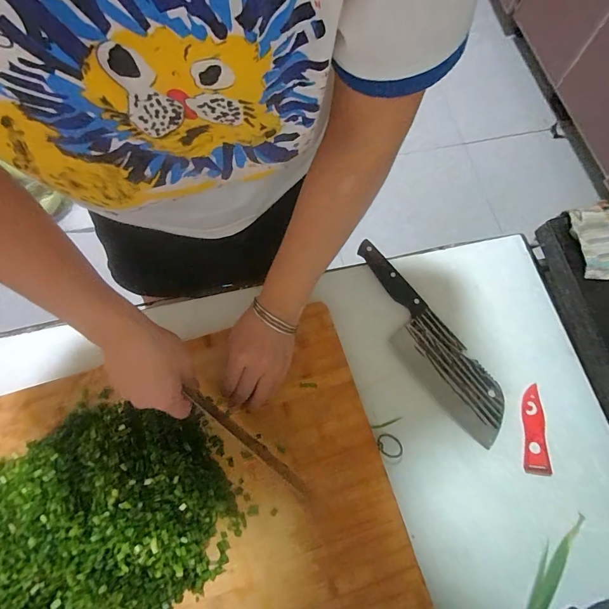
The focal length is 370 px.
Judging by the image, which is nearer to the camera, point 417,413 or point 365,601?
point 365,601

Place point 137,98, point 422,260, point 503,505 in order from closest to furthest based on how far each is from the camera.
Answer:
1. point 137,98
2. point 503,505
3. point 422,260

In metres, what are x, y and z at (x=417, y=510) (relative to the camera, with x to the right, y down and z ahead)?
(0.132, 0.242, 0.432)

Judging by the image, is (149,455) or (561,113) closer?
(149,455)

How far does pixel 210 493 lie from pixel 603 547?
1.467ft

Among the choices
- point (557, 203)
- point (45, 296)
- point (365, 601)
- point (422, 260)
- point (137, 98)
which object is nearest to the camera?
point (137, 98)

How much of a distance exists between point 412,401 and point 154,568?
34.0cm

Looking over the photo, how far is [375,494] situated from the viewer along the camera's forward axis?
16.28 inches

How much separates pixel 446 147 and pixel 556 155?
44.4 centimetres

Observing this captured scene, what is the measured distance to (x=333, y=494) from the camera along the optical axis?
1.362 feet

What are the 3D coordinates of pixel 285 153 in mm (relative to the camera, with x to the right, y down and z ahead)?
(-17, -131, 319)

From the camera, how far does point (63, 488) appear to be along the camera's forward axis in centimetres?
37.9

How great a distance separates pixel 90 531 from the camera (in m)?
0.367

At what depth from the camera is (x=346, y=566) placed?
1.288 feet

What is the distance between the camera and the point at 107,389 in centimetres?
45.7

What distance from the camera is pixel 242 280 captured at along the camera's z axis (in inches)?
21.28

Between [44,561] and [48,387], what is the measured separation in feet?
0.624

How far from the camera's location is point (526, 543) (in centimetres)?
41.1

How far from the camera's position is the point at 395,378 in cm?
48.4

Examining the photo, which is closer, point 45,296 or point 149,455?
point 45,296

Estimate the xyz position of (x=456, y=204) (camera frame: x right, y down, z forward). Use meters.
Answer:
(0.567, -0.373, 1.373)

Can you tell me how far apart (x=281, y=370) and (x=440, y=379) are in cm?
21.4

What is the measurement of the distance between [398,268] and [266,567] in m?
0.403
